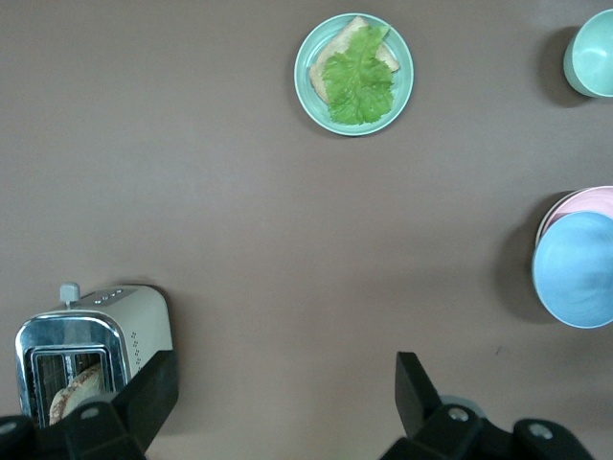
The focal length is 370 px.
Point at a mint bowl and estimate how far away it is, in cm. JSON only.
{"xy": [596, 52], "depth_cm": 61.8}
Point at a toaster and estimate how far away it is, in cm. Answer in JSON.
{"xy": [125, 322], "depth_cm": 52.8}
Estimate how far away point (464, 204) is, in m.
0.660
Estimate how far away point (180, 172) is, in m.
0.651
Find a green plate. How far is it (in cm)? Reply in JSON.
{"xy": [306, 58], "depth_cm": 61.9}
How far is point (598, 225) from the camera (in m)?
0.652
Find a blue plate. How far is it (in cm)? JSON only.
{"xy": [578, 270], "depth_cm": 66.0}
